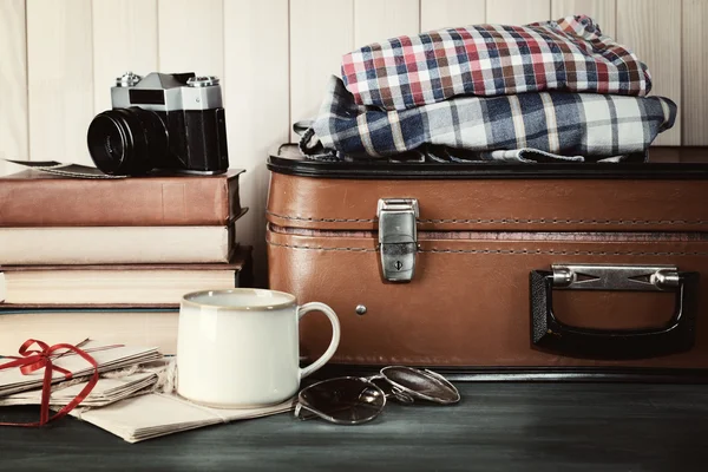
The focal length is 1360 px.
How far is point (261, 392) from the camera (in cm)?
99.4
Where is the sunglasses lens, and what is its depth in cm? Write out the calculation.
Position in the image: (345, 399)
Edges: (300, 395), (385, 402)
Size in the image = sqrt((385 - 300)**2 + (402 - 395)**2) = 85 px
Actual size ~ 6.3 cm
Depth = focal length * actual size / size in the image = 1360 * 6.3 / 85 = 100.8 cm
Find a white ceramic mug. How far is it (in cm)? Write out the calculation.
Position in the image: (243, 347)
Edges: (177, 358), (339, 330)
Size in the image = sqrt((339 - 177)**2 + (358 - 330)**2) = 164 px
Actual size ~ 11.9 cm
Depth = focal length * actual size / size in the image = 1360 * 11.9 / 164 = 98.7 cm
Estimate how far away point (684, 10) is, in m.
1.37
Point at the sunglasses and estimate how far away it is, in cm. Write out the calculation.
Position in the image: (372, 394)
Edges: (295, 406), (451, 384)
Size in the image = sqrt((451 - 295)**2 + (406 - 384)**2) = 158 px
Actual size ~ 11.8 cm
Depth = focal length * actual size / size in the image = 1360 * 11.8 / 158 = 101.6 cm
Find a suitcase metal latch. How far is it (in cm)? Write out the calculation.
Position in the image: (398, 237)
Edges: (397, 198), (398, 281)
Size in the image = sqrt((398 - 397)**2 + (281 - 198)**2) = 83 px
Actual size ~ 6.4 cm
Depth = focal length * actual size / size in the image = 1360 * 6.4 / 83 = 104.9 cm
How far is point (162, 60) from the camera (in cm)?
137.4
